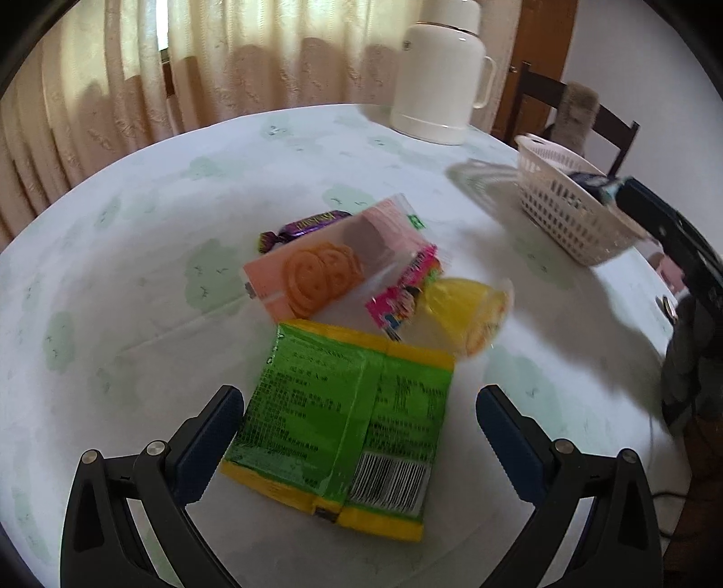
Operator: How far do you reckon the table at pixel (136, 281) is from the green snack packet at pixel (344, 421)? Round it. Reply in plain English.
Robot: roughly 7 inches
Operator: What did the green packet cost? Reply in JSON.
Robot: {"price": null, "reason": "can't tell from the photo"}
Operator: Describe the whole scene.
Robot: A table with a white, green-patterned cloth holds a green and yellow packet and a few other small wrapped items. A white jug-like container and a pale plastic basket stand farther back, with curtains and a dark chair behind. Black gripper fingers reach in from the bottom, and another dark gripper-like device is at the right.
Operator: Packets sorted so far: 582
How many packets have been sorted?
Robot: 582 packets
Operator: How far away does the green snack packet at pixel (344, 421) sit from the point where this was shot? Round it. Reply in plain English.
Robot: Depth: 4 inches.
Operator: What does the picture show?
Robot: Several wrapped snacks or sweets lie on a pale tablecloth, with black gripper fingers on either side of a green and yellow packet.
